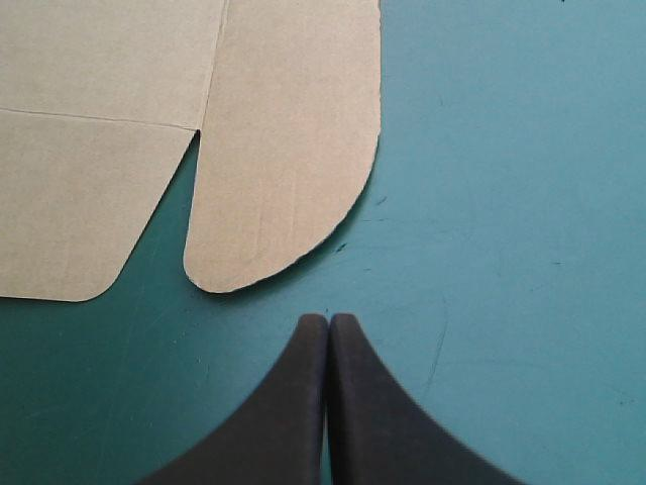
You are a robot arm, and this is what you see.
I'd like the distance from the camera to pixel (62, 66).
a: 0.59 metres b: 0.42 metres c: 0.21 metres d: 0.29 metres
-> d
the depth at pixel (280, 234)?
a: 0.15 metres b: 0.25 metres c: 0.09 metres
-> b
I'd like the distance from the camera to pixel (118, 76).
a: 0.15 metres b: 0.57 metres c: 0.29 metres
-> c
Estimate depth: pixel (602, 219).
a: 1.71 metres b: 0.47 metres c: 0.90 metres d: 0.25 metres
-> d
